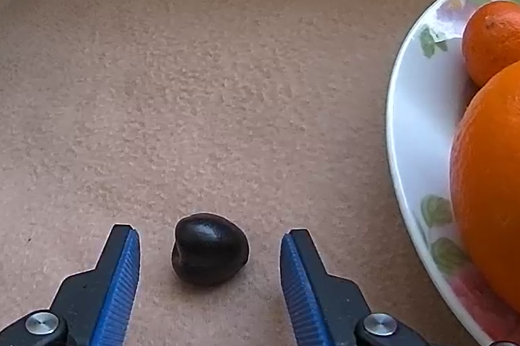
### Measure the width of the dark cherry-like fruit at pixel (209, 259) from the image.
23 mm

### How distant is the dark cherry-like fruit at pixel (209, 259) from the floral plate at pixel (418, 76)?
90 mm

### what is distance of the floral plate at pixel (418, 76) to the camera
136 mm

